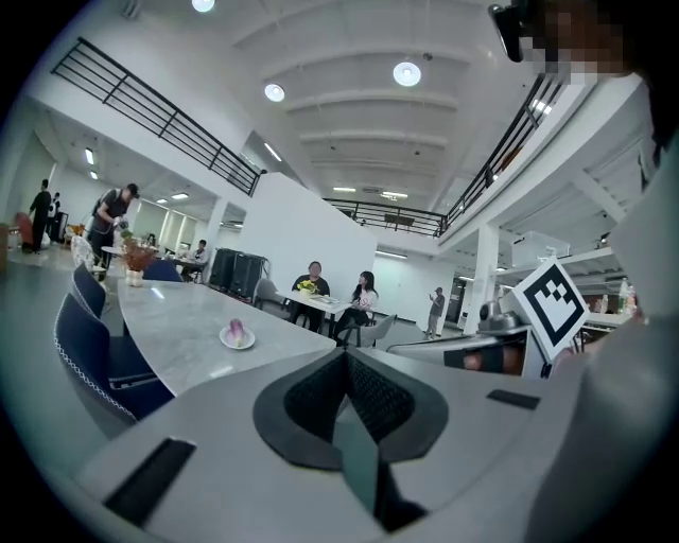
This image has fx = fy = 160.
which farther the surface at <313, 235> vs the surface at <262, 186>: surface at <262, 186>
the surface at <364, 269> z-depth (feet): 10.7
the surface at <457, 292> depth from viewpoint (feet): 17.7
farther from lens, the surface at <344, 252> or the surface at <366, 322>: surface at <344, 252>
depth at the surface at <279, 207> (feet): 12.5
